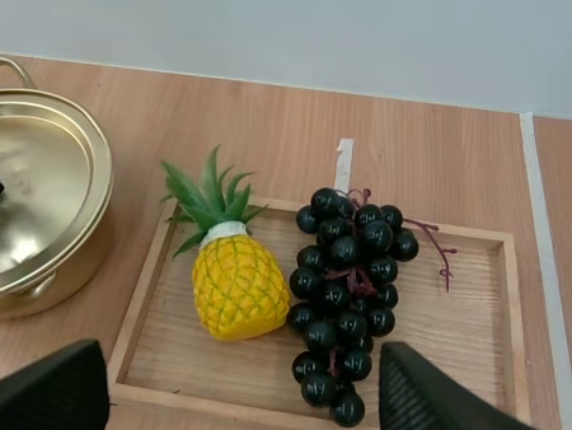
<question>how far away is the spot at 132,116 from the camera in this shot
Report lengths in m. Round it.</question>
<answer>Maybe 0.46 m.</answer>
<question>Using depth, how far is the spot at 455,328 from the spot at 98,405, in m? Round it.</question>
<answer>Just about 0.28 m.</answer>
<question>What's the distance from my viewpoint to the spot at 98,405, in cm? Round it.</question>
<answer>It's 11 cm away.</answer>
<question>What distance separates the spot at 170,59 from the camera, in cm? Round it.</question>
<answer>It's 47 cm away.</answer>
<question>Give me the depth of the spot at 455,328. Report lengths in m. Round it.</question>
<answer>Approximately 0.33 m.</answer>
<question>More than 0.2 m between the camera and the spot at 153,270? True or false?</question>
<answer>true</answer>
